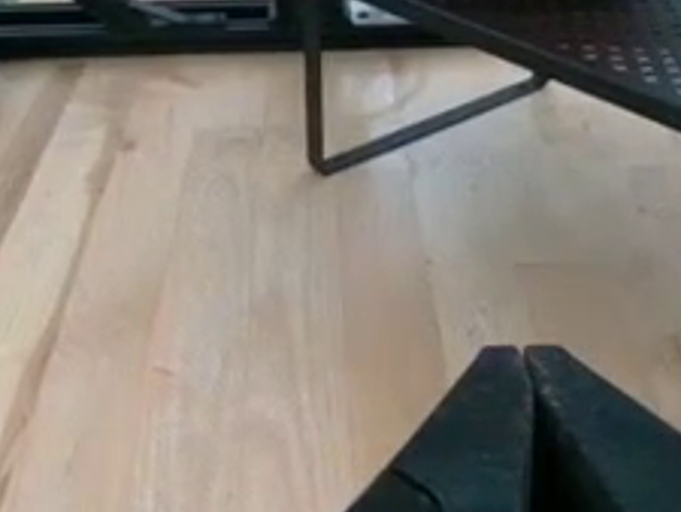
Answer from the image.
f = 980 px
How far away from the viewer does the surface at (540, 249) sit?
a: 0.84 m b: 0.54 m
b

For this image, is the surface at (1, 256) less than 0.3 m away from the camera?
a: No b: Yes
a

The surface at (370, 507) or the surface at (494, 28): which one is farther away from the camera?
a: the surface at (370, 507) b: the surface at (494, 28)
b

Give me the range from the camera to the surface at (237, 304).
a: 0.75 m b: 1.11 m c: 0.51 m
c

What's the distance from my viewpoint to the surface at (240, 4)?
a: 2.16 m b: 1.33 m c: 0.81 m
c

